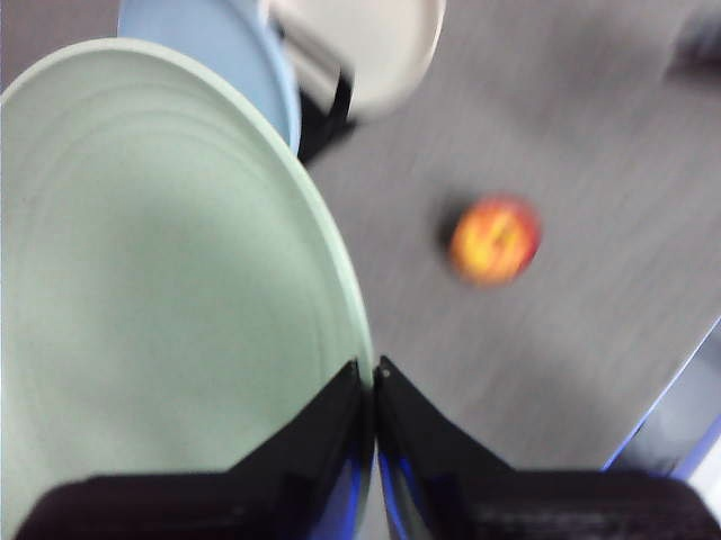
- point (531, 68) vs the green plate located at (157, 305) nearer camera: green plate located at (157, 305)
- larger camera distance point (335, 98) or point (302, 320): point (335, 98)
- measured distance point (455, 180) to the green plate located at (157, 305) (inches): 15.1
